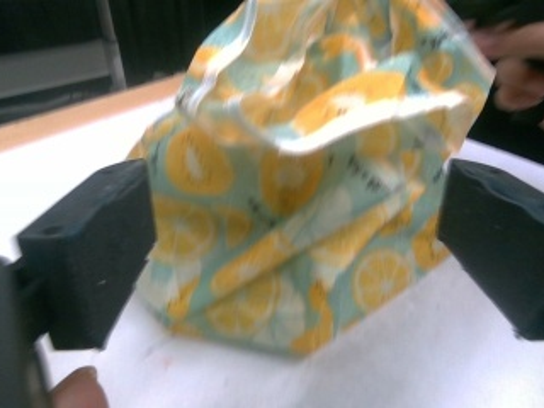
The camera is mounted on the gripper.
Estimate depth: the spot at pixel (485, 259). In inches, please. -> approximately 3.4 in
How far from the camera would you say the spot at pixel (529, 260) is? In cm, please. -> approximately 7.3 cm
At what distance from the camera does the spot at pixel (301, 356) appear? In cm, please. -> approximately 22.0 cm
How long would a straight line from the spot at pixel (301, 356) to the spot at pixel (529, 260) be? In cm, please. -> approximately 17.0 cm
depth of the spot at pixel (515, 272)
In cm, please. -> approximately 7.7 cm
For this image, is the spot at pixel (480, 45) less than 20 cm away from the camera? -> no
